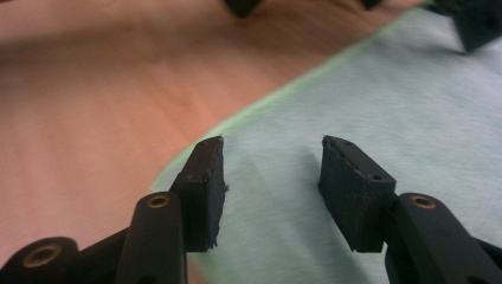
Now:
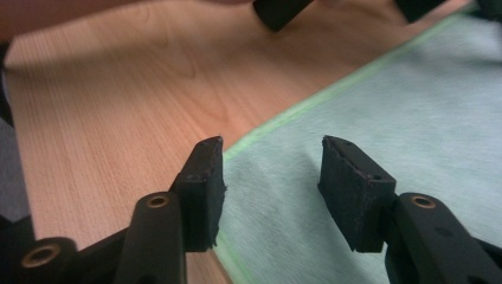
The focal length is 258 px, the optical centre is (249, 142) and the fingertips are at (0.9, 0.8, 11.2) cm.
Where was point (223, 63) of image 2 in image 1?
[189, 49]
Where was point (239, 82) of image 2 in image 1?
[204, 68]
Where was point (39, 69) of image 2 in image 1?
out of view
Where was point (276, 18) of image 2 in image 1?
[242, 3]
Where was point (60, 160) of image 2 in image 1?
[17, 147]
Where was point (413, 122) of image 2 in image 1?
[379, 112]
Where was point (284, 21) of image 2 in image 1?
[250, 7]
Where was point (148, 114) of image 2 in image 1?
[109, 97]
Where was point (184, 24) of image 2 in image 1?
[150, 7]
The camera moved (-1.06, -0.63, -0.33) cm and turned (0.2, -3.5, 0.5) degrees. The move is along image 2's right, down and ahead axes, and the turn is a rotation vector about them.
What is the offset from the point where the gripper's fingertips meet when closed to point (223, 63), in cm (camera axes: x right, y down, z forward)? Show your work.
In image 1: (189, 49)
Lens distortion: small
Without the rotation = (189, 49) rotated by (-0.2, 3.5, -0.5) degrees = (205, 52)
Parallax in x = 205 - 223 = -18 px
Pixels from centre = 205 - 249 = -44 px
Depth = (focal length * move right - pixels from centre * move ahead) / parallax = (258 * (-1.06) - (-44) * (-0.33)) / (-18) = (-273.48 - 14.52) / (-18) = -288 / (-18) = 16.0 cm
Right of the camera = (x - centre x) * depth / focal length = (223 - 249) * 16.0 / 258 = -1.6 cm
Down from the camera = (y - centre y) * depth / focal length = (63 - 142) * 16.0 / 258 = -4.9 cm
Offset = (right, down, depth) - fingertips = (-1.6, -4.9, 16.0) - (0.9, 0.8, 11.2) = (-2.5, -5.7, 4.8) cm
Is that point where the fingertips would close? no
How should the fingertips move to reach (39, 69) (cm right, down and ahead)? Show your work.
In image 1: out of view, so can't triangulate
Depth ~ 17.3 cm
Right of the camera ~ -14.3 cm
Down from the camera ~ -5.0 cm
Offset = (right, down, depth) - fingertips = (-14.3, -5.0, 17.3) - (0.9, 0.8, 11.2) = (-15.2, -5.8, 6.1) cm
Is that point where the fingertips would close? no
